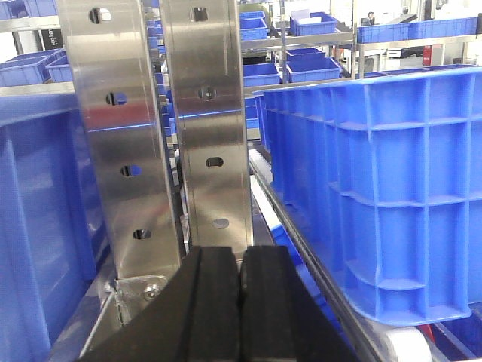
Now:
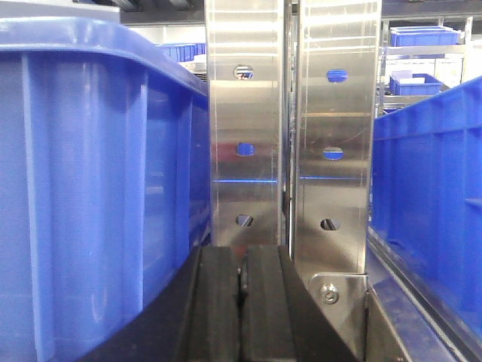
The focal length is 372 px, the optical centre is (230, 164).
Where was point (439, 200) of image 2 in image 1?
[314, 176]
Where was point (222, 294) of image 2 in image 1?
on the gripper
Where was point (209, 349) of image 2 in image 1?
on the gripper
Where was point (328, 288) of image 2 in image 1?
hidden
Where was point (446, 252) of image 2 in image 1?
[322, 221]
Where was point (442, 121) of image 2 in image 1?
[310, 109]
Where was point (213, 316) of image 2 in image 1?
on the gripper
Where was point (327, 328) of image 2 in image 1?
on the gripper
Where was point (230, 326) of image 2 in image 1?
on the gripper
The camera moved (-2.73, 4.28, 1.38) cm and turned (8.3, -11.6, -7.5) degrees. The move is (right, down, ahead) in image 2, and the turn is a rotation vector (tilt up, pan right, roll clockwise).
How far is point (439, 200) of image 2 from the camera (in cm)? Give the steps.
In image 1: (314, 176)
Lens distortion: small
Without the rotation = (314, 176) rotated by (-8.3, 11.6, 7.5) degrees = (394, 251)
Disparity in y = 251 - 200 = 51 px
Pixels from centre = 251 - 164 = 87 px
Depth = (focal length × move down - pixels from centre × move ahead) / disparity = (372 × 4.28 - 87 × 1.38) / 51 = (1592.16 - 120.06) / 51 = 1472.1 / 51 = 28.9 cm
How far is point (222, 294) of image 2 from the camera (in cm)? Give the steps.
In image 1: it moves with the camera, so can't triangulate
Depth ≈ 8.9 cm
